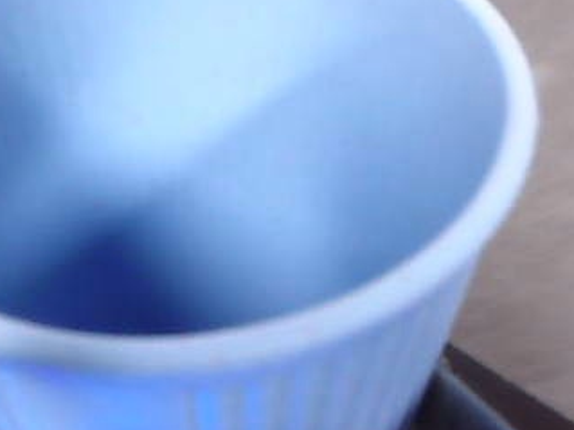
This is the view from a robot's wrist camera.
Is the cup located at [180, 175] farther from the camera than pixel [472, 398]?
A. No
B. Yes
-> B
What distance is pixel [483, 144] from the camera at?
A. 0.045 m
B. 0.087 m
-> B
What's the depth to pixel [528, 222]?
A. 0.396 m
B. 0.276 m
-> A
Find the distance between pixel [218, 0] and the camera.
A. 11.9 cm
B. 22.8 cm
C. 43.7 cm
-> A
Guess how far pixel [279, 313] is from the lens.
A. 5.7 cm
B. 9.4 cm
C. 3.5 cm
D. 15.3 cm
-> D
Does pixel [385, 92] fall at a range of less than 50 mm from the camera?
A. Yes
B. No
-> B
